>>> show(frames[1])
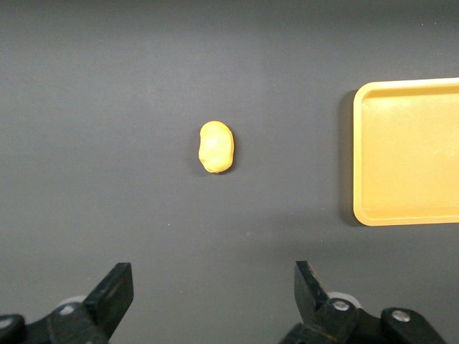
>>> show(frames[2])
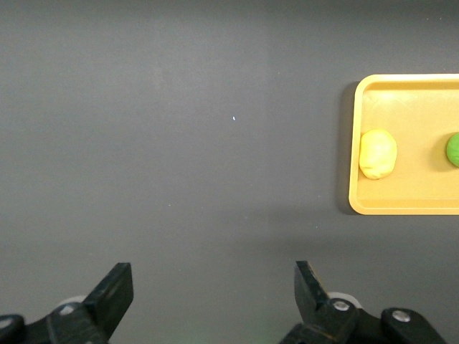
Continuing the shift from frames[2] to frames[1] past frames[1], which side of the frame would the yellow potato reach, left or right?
Left.

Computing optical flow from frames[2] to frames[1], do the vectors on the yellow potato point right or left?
Left.

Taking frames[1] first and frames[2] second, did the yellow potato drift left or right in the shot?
Right.

